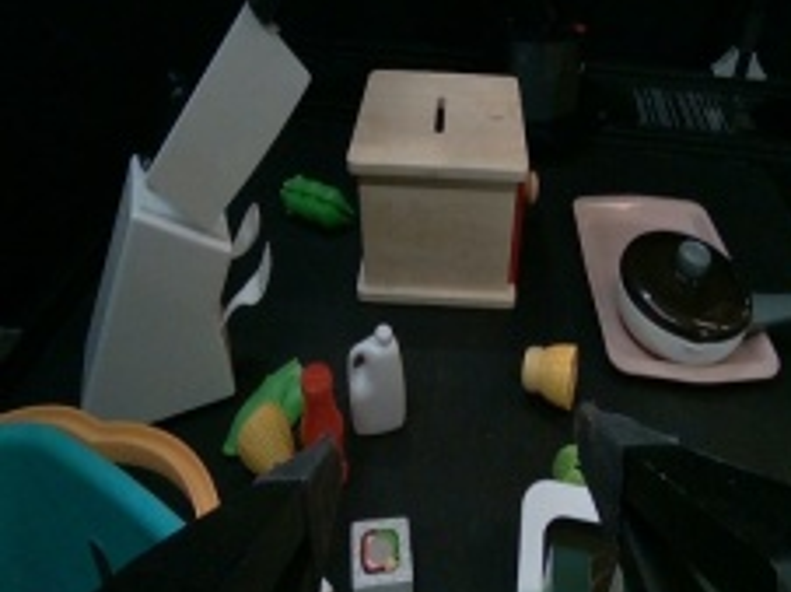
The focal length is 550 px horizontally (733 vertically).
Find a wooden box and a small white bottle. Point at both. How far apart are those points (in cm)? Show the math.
Wooden box: at (439, 162), depth ~ 43.3 cm
Small white bottle: at (379, 397), depth ~ 39.1 cm
Difference across the image ~ 14.3 cm
Depth difference = 43.3 - 39.1 = 4.2 cm
Straight-line distance = sqrt(difference across the image**2 + depth difference**2) = sqrt(14.3**2 + 4.2**2) = 14.9 cm
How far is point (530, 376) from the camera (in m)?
0.42
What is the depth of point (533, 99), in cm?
66.1
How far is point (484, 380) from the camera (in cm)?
44.7
